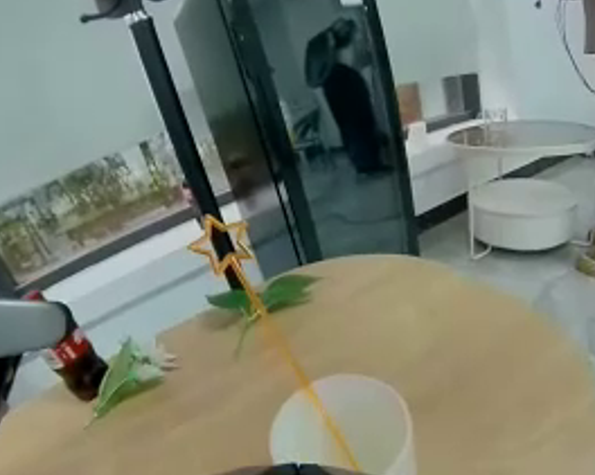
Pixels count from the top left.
From the lens, the spot at [264, 399] is about 31.5 cm away.
Between the spot at [107, 242] and the spot at [526, 163], the greater distance from the camera belongs to the spot at [526, 163].
The distance from the camera to the spot at [557, 93] is 175.6 cm.
The range from the camera to the spot at [73, 145] is 101.3 cm.
Measured from the camera, the spot at [508, 244] is 112.0 cm away.
From the viewpoint of this photo, the spot at [386, 167] is 86.8 cm away.
